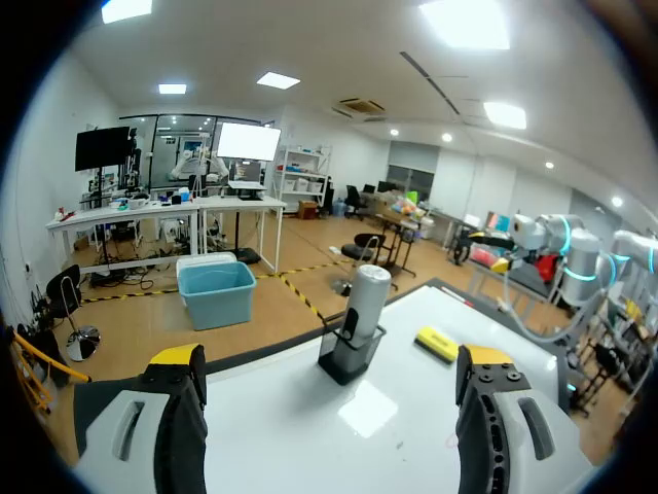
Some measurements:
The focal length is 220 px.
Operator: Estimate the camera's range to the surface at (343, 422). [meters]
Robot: 0.248 m
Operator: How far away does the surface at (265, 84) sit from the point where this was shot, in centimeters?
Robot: 277.4 cm
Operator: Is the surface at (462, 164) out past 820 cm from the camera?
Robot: No
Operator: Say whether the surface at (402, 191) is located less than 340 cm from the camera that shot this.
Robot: No
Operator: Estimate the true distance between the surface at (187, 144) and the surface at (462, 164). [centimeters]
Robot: 671.4 cm
